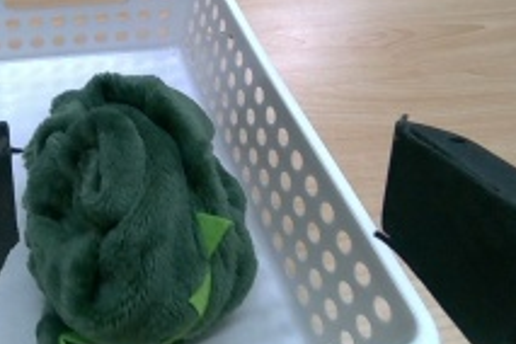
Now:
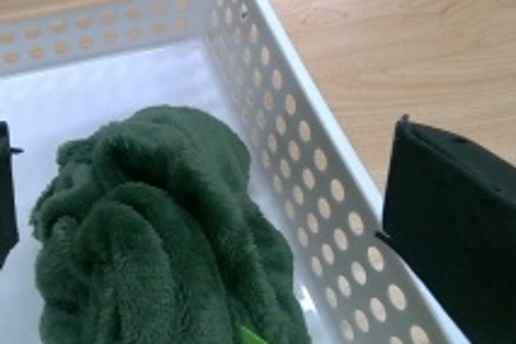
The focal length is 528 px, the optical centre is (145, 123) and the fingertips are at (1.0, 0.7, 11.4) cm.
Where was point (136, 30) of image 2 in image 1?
[124, 32]
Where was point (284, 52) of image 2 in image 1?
[254, 49]
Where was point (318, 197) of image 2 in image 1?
[281, 172]
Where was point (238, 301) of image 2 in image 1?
[197, 197]
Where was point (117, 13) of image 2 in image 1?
[109, 14]
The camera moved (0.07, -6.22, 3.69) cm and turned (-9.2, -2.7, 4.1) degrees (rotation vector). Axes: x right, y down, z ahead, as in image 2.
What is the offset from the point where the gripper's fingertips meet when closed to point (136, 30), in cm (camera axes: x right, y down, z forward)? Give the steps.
Match in image 1: (124, 32)
Lens distortion: small
With the camera's turn undone = (124, 32) rotated by (9.2, 2.7, -4.1) degrees = (139, -57)
Shift in y = -57 - 30 = -87 px
Pixels from centre = -57 - 123 = -180 px
Depth = (focal length * move down - pixels from centre * move ahead) / shift = (528 * (-6.22) - (-180) * 3.69) / (-87) = (-3284.16 - (-664.2)) / (-87) = -2619.96 / (-87) = 30.1 cm
Right of the camera = (x - centre x) * depth / focal length = (136 - 145) * 30.1 / 528 = -0.5 cm
Down from the camera = (y - centre y) * depth / focal length = (30 - 123) * 30.1 / 528 = -5.3 cm
From the fingertips = (right, down, depth) - fingertips = (-0.5, -5.3, 30.1) - (1.0, 0.7, 11.4) = (-1.5, -6.0, 18.7) cm
If I closed now, would that point be between the fingertips? no
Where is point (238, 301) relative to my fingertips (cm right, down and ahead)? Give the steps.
Match in image 1: (197, 197)
Lens distortion: small
With the camera's turn undone = (197, 197) rotated by (9.2, 2.7, -4.1) degrees = (224, 107)
Shift in y = 107 - 301 = -194 px
Pixels from centre = 107 - 123 = -16 px
Depth = (focal length * move down - pixels from centre * move ahead) / shift = (528 * (-6.22) - (-16) * 3.69) / (-194) = (-3284.16 - (-59.04)) / (-194) = -3225.12 / (-194) = 16.6 cm
Right of the camera = (x - centre x) * depth / focal length = (238 - 145) * 16.6 / 528 = 2.9 cm
Down from the camera = (y - centre y) * depth / focal length = (301 - 123) * 16.6 / 528 = 5.6 cm
From the fingertips = (right, down, depth) - fingertips = (2.9, 5.6, 16.6) - (1.0, 0.7, 11.4) = (1.9, 4.9, 5.2) cm
If I closed now, would that point be between the fingertips? no
